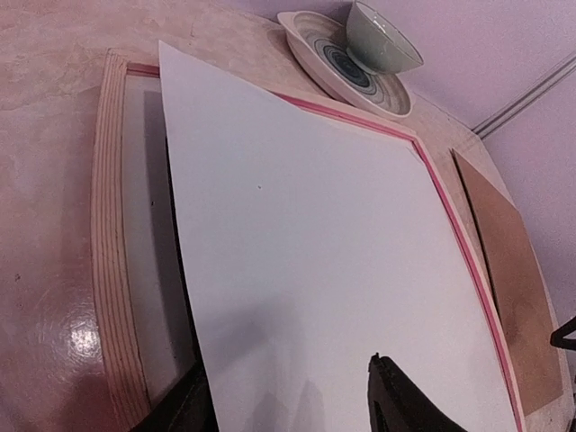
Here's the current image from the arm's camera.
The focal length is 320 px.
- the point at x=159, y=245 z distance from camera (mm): 138
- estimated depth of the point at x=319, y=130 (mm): 246
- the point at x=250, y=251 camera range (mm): 166
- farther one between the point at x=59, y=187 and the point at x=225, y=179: point at x=225, y=179
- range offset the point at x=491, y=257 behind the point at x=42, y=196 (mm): 240
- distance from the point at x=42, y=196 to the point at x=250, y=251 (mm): 110
